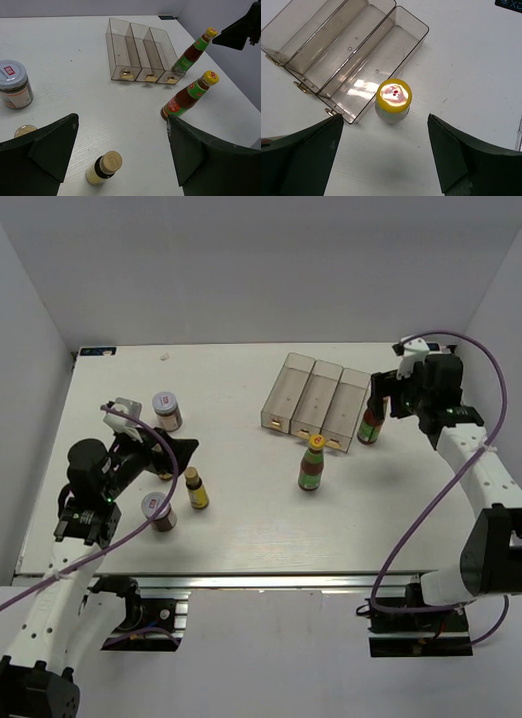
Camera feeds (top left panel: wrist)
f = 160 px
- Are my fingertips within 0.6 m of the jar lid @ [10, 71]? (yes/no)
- Yes
